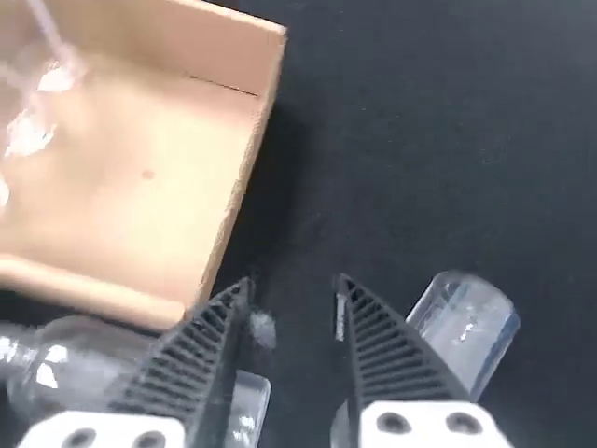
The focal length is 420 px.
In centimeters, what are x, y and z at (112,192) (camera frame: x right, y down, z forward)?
(-9.1, -1.4, 21.3)

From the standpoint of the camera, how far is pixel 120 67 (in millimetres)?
239

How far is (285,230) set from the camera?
0.220m

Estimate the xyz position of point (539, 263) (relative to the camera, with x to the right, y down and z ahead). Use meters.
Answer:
(0.135, 0.024, 0.231)

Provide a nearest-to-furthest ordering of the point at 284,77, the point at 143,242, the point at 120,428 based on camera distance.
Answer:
1. the point at 120,428
2. the point at 143,242
3. the point at 284,77

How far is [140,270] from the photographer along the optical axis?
0.202 meters

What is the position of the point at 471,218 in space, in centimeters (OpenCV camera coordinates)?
(9.9, 0.0, 23.6)

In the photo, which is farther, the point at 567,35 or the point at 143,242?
the point at 567,35

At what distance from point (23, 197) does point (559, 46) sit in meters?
0.341

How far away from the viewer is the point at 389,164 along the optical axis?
0.241m

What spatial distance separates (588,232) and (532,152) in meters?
0.056

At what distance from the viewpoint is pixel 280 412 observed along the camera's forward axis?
190 mm

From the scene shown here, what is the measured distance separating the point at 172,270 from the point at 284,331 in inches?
2.43

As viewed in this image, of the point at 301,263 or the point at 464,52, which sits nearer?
the point at 301,263

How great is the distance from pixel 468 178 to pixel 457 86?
0.064 metres

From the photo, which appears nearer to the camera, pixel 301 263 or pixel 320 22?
pixel 301 263

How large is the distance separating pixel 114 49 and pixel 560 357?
0.289 metres

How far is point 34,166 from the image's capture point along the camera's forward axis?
213 mm

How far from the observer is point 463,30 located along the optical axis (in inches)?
11.12

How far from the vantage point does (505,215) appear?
0.784ft

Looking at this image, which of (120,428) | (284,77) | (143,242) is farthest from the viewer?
(284,77)

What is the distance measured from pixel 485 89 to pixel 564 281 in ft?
0.409

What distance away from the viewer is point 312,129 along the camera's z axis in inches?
9.56
